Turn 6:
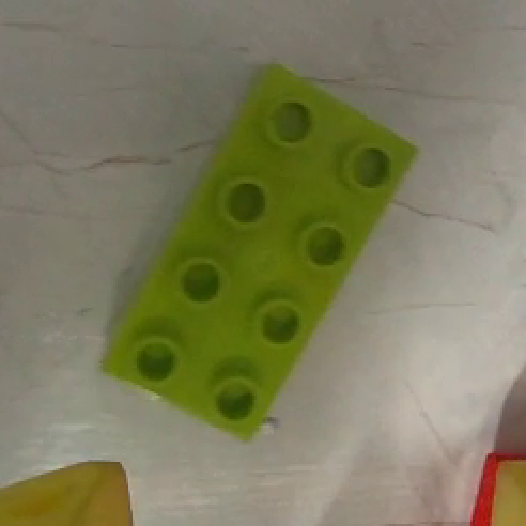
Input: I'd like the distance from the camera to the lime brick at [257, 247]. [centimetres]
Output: 14.9cm.
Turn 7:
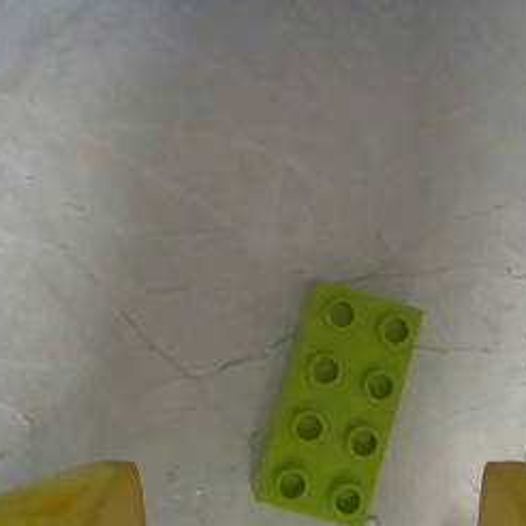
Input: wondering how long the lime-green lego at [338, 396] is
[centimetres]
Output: 6.2cm.
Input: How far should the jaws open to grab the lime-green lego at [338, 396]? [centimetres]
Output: 3.3cm.
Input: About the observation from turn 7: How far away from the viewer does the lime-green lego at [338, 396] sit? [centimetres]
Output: 23.3cm.
